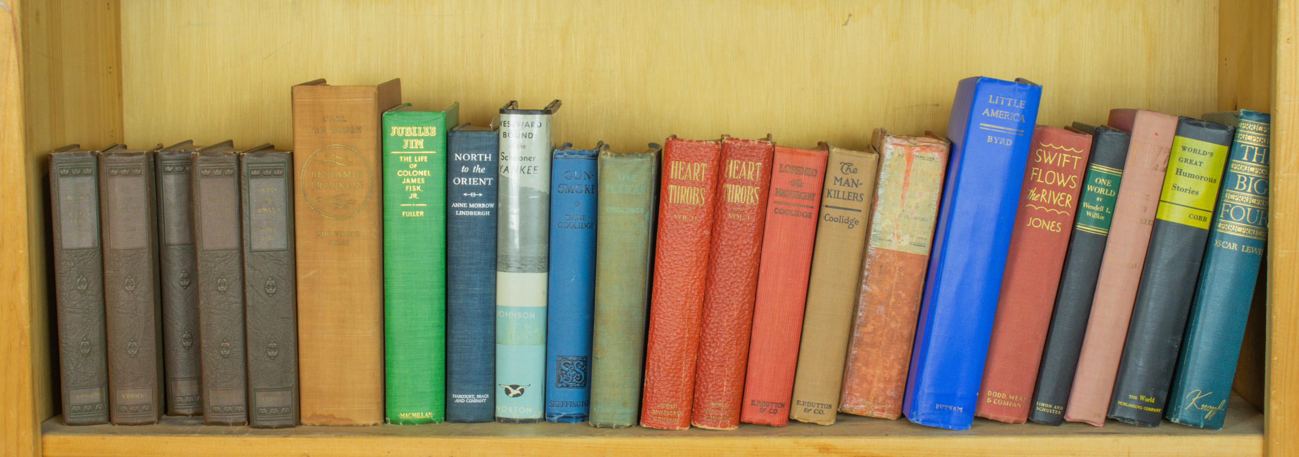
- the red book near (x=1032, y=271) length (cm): 20.9
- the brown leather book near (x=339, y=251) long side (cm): 23.1
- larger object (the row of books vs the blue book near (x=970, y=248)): row of books
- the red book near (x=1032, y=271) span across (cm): 3.7
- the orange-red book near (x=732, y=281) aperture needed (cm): 3.3
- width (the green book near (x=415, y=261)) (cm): 4.2
